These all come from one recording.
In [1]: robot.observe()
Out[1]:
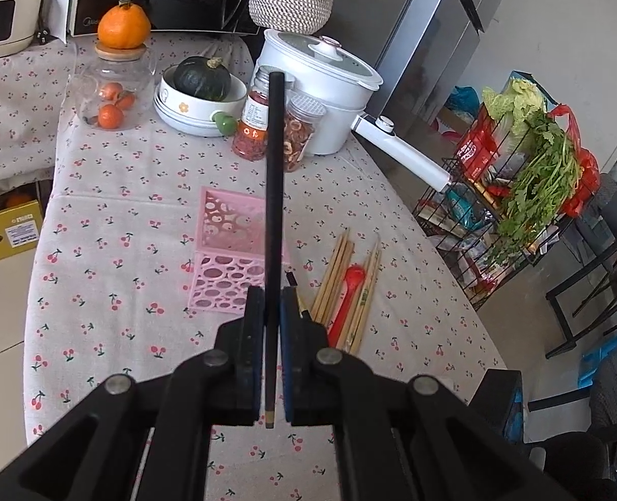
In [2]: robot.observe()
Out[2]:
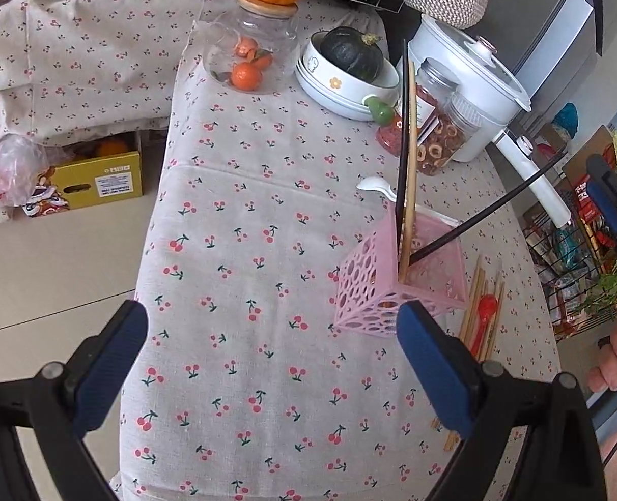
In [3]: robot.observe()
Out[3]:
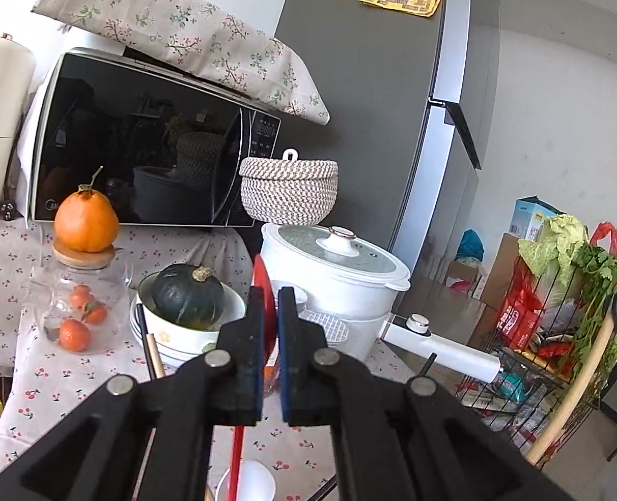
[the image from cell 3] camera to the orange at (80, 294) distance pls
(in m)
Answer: Around 0.294 meters.
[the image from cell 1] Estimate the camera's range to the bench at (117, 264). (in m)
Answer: The depth is 0.281 meters.
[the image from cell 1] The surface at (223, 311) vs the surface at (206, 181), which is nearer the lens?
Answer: The surface at (223, 311) is closer to the camera.
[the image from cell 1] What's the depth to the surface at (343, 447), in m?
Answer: 0.056 meters from the camera.
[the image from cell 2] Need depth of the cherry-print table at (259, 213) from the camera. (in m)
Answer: The depth is 0.302 meters.
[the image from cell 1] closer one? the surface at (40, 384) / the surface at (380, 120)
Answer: The surface at (40, 384), by the look of it.
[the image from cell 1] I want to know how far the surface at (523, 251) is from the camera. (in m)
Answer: Depth: 0.502 meters.
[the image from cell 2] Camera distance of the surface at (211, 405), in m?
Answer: 0.208 meters, roughly.
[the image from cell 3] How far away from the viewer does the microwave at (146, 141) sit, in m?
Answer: Close to 0.411 meters.
